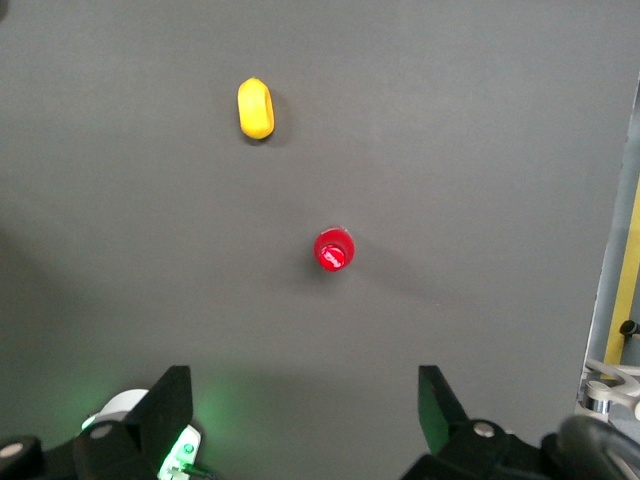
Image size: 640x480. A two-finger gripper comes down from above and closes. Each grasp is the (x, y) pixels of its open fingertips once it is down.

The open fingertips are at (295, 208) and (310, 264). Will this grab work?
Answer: No

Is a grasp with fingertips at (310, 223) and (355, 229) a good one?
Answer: No

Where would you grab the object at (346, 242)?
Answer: [[308, 246], [354, 249]]

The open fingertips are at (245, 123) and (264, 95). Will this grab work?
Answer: No

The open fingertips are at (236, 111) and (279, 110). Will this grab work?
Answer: Yes

